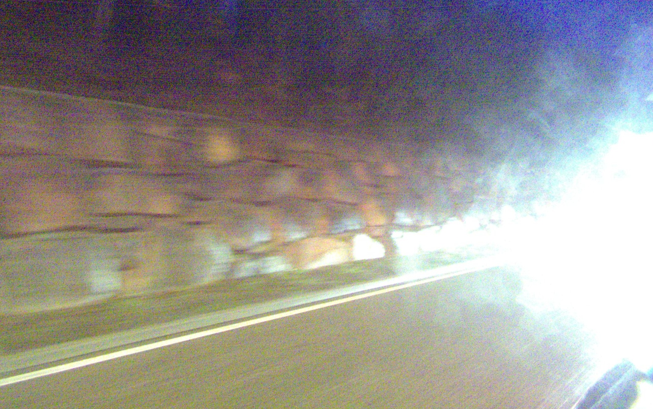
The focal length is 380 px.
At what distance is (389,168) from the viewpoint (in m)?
8.76

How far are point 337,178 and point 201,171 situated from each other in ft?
9.00

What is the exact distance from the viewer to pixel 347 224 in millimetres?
7486

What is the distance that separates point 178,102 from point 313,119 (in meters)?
4.46

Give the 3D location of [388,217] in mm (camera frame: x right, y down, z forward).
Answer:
(1366, 271, 8416)

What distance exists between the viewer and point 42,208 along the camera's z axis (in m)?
4.18

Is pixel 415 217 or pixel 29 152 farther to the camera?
pixel 415 217

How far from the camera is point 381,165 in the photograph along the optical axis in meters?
8.51

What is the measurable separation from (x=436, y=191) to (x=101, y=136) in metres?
7.64

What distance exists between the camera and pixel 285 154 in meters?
6.70

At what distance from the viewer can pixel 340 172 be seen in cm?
749

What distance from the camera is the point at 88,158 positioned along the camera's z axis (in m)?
4.58

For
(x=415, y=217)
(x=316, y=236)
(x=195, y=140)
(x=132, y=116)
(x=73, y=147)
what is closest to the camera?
(x=73, y=147)

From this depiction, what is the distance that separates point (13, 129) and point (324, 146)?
4817 mm

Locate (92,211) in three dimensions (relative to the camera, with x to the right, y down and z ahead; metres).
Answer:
(-2.97, 0.09, 4.62)

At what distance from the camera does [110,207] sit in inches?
185

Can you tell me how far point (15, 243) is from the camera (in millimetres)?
4045

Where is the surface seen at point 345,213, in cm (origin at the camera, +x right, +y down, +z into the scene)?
(37, 17, 741)

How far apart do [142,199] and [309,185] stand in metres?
2.95

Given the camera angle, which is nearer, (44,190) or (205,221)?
(44,190)

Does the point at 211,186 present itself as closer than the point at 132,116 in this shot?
No

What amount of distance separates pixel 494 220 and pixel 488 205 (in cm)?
76

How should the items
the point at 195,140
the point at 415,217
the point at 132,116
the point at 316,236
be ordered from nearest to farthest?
the point at 132,116 < the point at 195,140 < the point at 316,236 < the point at 415,217
